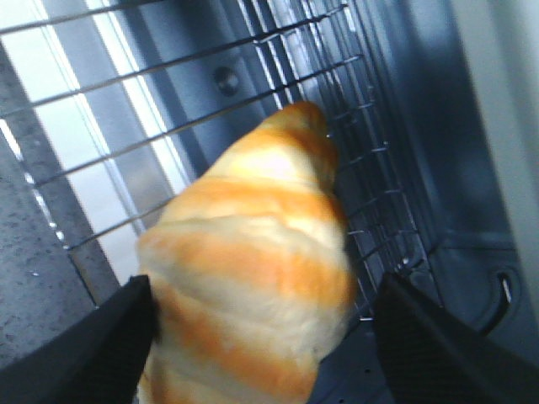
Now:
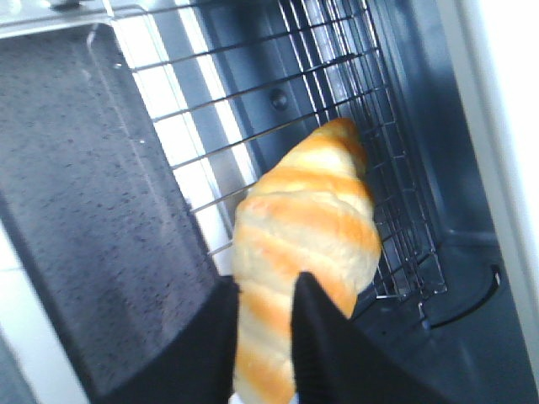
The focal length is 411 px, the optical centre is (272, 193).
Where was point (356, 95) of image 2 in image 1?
[326, 68]
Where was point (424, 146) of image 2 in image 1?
[414, 131]
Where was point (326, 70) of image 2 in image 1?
[285, 40]
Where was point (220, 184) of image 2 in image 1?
[134, 195]
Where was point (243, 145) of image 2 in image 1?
[168, 138]
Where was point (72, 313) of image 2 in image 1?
out of view
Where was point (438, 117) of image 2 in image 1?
[429, 95]
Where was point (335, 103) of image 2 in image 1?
[298, 78]
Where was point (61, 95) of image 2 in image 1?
out of view
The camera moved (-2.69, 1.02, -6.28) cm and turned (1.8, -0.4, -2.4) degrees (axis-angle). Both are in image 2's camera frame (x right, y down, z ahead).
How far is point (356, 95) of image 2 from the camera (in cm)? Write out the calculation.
Match in image 1: (326, 68)
Lens distortion: small
With the camera's turn undone = (326, 68) rotated by (-1.8, 0.4, 2.4) degrees = (333, 84)
Shift in x = 333 - 356 = -23 px
Pixels from centre = 333 - 272 = 61 px
Depth = (focal length * move right - pixels from centre * move ahead) / shift = (411 * (-2.69) - 61 * (-6.28)) / (-23) = (-1105.59 - (-383.08)) / (-23) = -722.51 / (-23) = 31.4 cm
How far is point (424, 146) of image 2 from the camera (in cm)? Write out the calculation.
Match in image 1: (414, 131)
Lens distortion: small
With the camera's turn undone = (414, 131) rotated by (-1.8, 0.4, 2.4) degrees = (419, 150)
Shift in x = 419 - 424 = -5 px, too small to triangulate
Estimated depth ~ 35.9 cm
